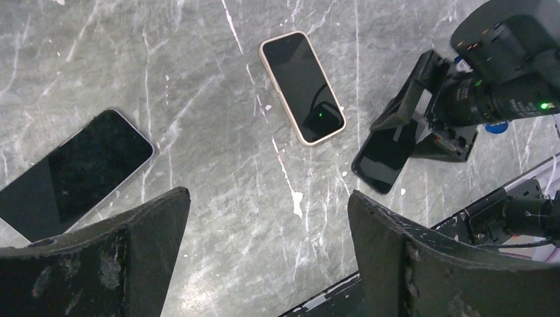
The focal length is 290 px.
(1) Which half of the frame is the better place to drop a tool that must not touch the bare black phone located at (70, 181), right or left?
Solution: Right.
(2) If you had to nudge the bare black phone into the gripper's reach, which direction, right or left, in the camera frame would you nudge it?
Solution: Right.
